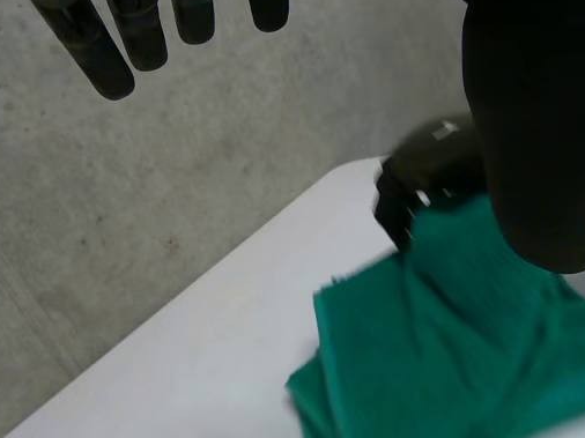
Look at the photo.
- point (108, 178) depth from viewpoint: 0.654 meters.
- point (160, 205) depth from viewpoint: 0.713 meters.
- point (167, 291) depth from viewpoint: 0.721 meters.
